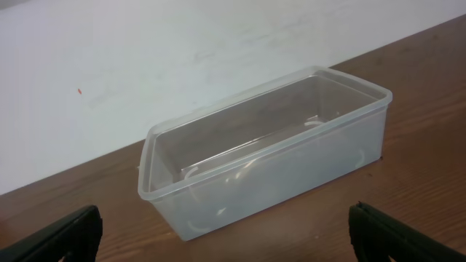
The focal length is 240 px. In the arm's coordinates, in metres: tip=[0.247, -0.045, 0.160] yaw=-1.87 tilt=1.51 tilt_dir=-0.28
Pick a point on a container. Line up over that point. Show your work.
Container: at (223, 169)
Spot straight below the gripper: below the picture
Offset right in the picture ≈ -0.036 m
Offset up in the picture ≈ 0.136 m
Picture right, in the arm's axes = (cos(yaw), sin(yaw)) = (cos(-1.87), sin(-1.87)) = (-0.295, -0.956)
Picture up, in the arm's axes = (-sin(yaw), cos(yaw)) = (0.956, -0.295)
Move = offset right × picture right + offset up × picture up = -0.036 × (-0.295, -0.956) + 0.136 × (0.956, -0.295) = (0.141, -0.006) m
Target = tip + move = (0.247, -0.045) + (0.141, -0.006) = (0.388, -0.051) m
Distance to move = √(0.141² + (-0.006)²) = 0.141 m
Already lined up (within 0.02 m)? 0.141 ≥ 0.02, so no
